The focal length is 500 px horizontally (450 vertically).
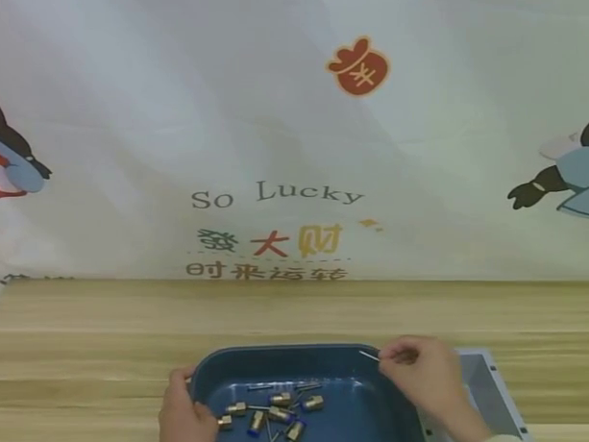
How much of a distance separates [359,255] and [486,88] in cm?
34.0

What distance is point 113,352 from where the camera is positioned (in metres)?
0.670

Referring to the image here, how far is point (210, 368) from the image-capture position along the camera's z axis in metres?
0.666

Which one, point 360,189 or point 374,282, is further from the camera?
point 374,282

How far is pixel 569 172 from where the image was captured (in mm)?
597

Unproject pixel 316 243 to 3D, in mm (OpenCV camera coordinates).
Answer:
(30, 34, 704)

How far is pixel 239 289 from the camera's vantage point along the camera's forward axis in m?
0.785

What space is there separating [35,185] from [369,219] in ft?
1.410

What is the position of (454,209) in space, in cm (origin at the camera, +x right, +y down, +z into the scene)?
(20.3, -1.8, 65.3)

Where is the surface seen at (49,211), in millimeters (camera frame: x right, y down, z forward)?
(-322, -13, 633)

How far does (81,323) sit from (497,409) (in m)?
0.541

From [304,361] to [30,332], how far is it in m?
0.382

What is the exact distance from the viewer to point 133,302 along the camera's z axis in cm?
75.2

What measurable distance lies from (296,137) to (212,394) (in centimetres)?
36.5

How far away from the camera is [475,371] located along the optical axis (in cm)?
63.6

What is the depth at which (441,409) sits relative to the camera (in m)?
0.493

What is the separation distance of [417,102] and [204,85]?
0.688 ft

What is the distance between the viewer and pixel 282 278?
797 millimetres

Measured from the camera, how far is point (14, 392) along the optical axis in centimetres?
62.6
